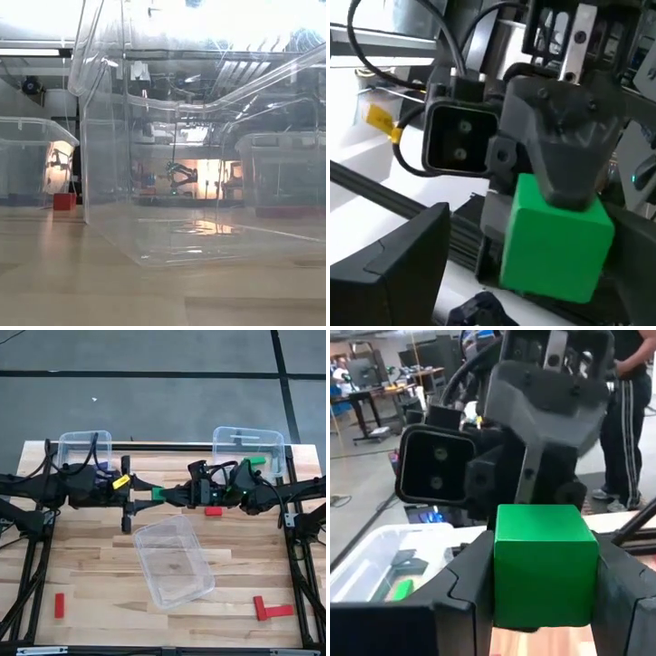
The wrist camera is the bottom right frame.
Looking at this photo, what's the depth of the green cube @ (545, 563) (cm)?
7.7 centimeters

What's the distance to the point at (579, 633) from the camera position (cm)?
49.0 centimeters

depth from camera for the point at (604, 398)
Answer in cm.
14.0 centimeters

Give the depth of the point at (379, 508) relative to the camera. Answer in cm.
317.6 centimeters

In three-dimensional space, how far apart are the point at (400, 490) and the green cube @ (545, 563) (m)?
0.129 meters

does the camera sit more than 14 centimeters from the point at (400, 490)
Yes

